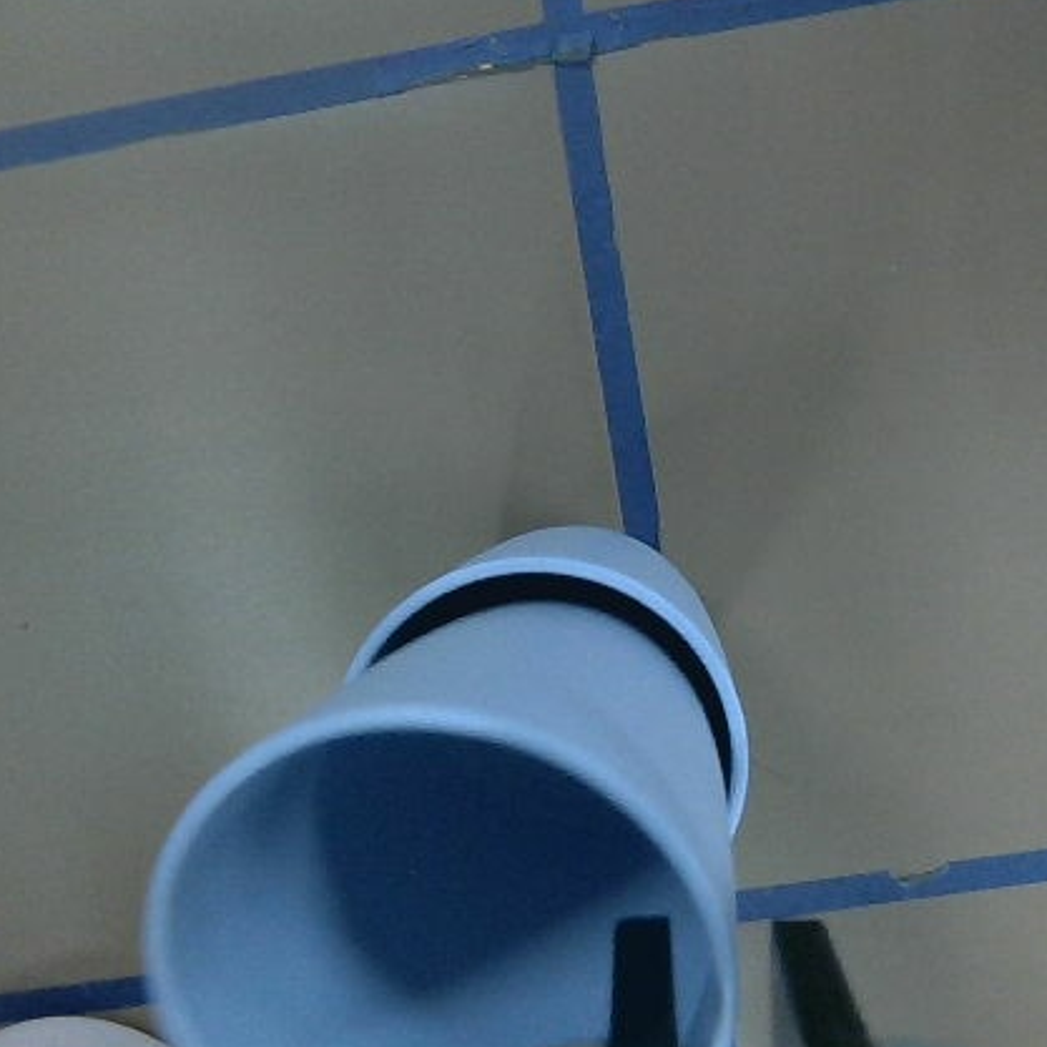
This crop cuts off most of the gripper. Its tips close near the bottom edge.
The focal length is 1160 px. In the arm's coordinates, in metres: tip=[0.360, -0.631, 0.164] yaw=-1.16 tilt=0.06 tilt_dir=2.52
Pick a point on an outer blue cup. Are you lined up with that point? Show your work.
Outer blue cup: at (390, 897)
Spot straight below the gripper: (721, 1000)
Offset right in the image ≈ -0.053 m
Offset up in the image ≈ 0.003 m
Image right, in the arm's axes = (cos(yaw), sin(yaw)) = (cos(-1.16), sin(-1.16)) = (0.399, -0.917)
Image up, in the arm's axes = (-sin(yaw), cos(yaw)) = (0.917, 0.399)
Move = offset right · image right + offset up · image up = -0.053 · (0.399, -0.917) + 0.003 · (0.917, 0.399) = (-0.018, 0.050) m
New position = tip + move = (0.360, -0.631) + (-0.018, 0.050) = (0.342, -0.581) m
Distance to move = √((-0.018)² + 0.050²) = 0.053 m
Lined up (within 0.02 m)? 0.053 ≥ 0.02, so no
